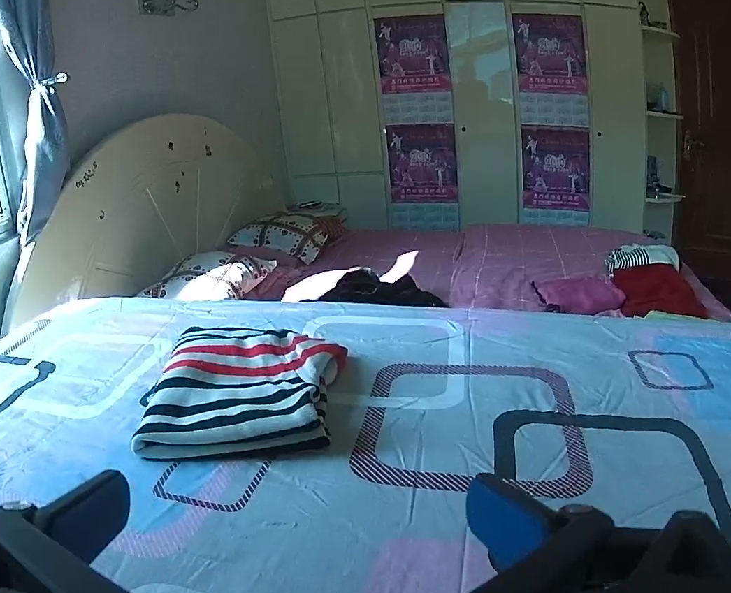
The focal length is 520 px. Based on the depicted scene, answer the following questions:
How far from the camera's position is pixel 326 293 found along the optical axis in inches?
61.88

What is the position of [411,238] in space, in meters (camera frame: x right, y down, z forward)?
(0.213, -0.265, 2.371)

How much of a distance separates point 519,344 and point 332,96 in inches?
95.50

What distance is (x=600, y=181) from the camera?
2660 millimetres

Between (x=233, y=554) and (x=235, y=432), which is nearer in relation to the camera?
(x=233, y=554)

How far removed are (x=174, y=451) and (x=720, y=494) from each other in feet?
1.91

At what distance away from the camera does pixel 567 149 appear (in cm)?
264.3

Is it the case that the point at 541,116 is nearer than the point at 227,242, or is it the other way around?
the point at 227,242

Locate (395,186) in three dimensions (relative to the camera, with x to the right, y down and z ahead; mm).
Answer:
(179, -627, 2931)

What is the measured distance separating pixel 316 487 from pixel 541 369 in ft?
1.14

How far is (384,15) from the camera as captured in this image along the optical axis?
2.56 meters

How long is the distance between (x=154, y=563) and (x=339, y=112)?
2759 mm

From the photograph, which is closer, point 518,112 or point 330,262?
point 330,262

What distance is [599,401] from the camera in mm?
587

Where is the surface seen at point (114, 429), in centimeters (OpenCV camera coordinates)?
(-31.1, 16.2, 58.2)

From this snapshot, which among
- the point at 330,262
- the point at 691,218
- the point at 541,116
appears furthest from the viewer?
the point at 691,218

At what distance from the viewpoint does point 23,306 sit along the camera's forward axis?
1.17 m

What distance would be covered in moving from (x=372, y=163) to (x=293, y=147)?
0.48m

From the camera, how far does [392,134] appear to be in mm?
2827

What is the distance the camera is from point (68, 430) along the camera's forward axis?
57.6 cm

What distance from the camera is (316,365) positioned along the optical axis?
0.62m

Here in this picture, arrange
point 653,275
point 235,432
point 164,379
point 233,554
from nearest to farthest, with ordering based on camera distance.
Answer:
point 233,554 < point 235,432 < point 164,379 < point 653,275

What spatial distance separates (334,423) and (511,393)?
219 mm
